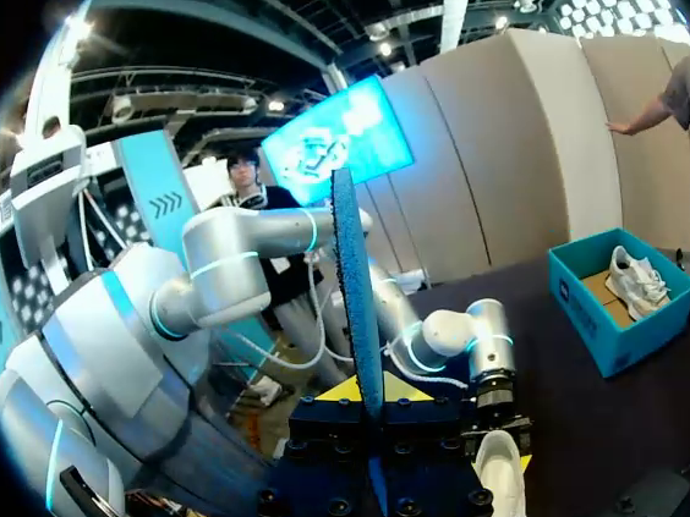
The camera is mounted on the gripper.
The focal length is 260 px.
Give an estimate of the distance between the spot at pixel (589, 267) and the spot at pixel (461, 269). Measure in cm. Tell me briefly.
~153 cm
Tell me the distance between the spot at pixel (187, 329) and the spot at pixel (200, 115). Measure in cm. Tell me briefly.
Roughly 514 cm.
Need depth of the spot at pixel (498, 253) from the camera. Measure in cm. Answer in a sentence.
It's about 177 cm away.
